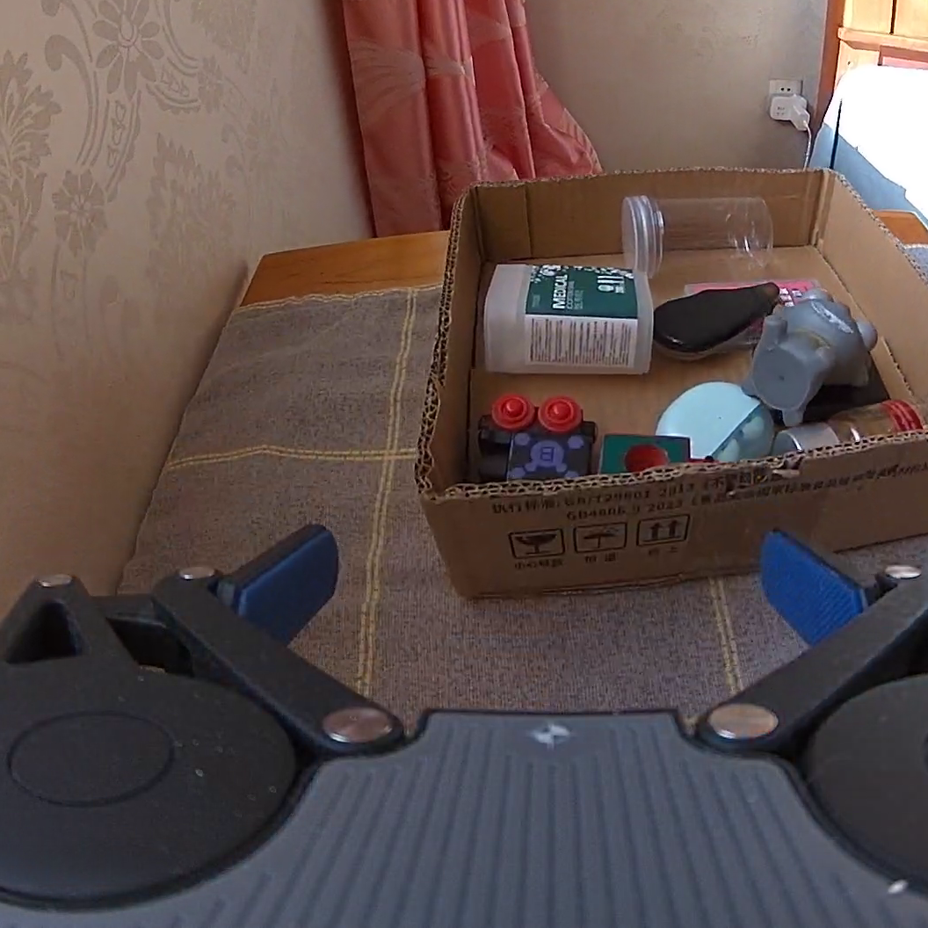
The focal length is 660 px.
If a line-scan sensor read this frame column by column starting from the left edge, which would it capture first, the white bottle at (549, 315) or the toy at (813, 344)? the white bottle
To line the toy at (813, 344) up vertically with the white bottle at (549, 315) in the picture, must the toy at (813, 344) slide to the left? yes
